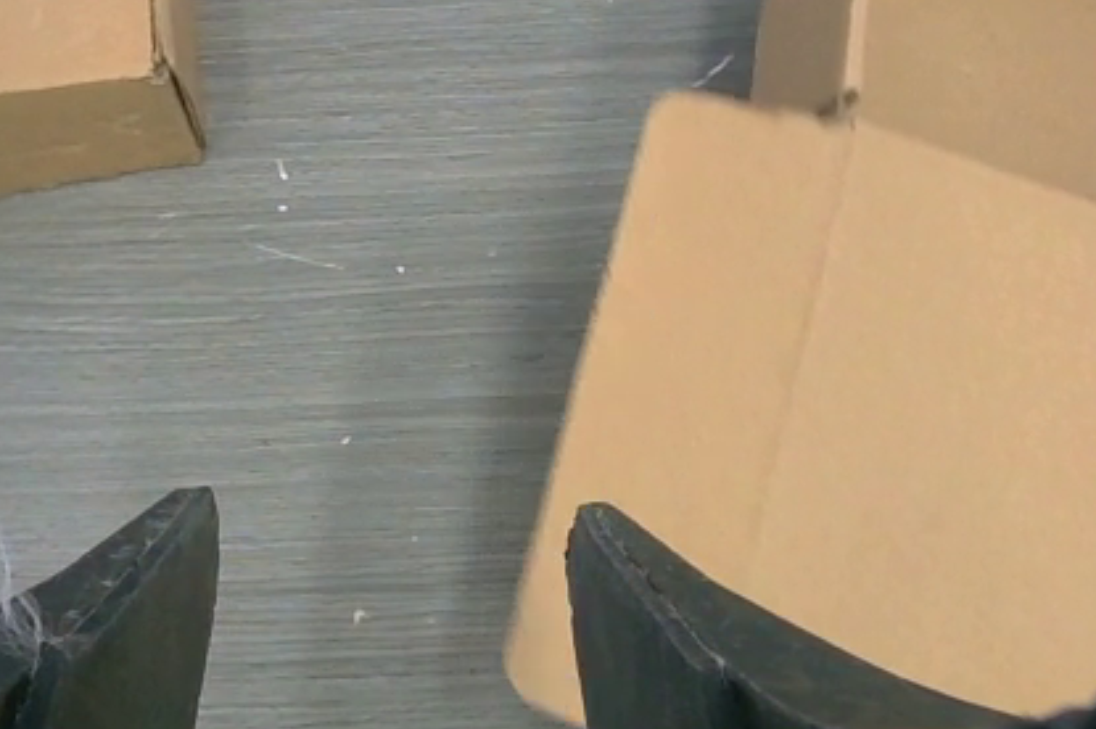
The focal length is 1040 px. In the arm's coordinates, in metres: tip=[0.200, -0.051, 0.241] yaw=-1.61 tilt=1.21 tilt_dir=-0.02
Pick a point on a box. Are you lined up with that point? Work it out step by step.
Box: at (1033, 120)
Spot straight below the gripper: (410, 644)
Offset right in the picture ≈ 0.234 m
Offset up in the picture ≈ 0.190 m
Picture right, in the arm's axes = (cos(yaw), sin(yaw)) = (cos(-1.61), sin(-1.61)) = (-0.039, -0.999)
Picture up, in the arm's axes = (-sin(yaw), cos(yaw)) = (0.999, -0.039)
Move = offset right × picture right + offset up × picture up = 0.234 × (-0.039, -0.999) + 0.190 × (0.999, -0.039) = (0.181, -0.241) m
Goal = tip + move = (0.200, -0.051) + (0.181, -0.241) = (0.381, -0.292) m
Length of the move = √(0.181² + (-0.241)²) = 0.301 m
Lined up (within 0.02 m)? 0.301 ≥ 0.02, so no
